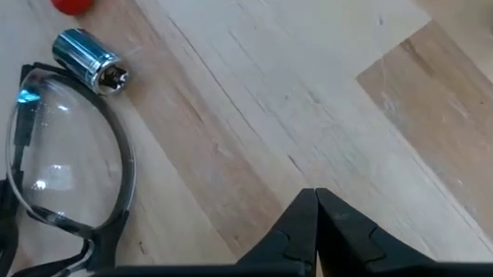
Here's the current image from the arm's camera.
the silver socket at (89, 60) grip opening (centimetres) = 1.8
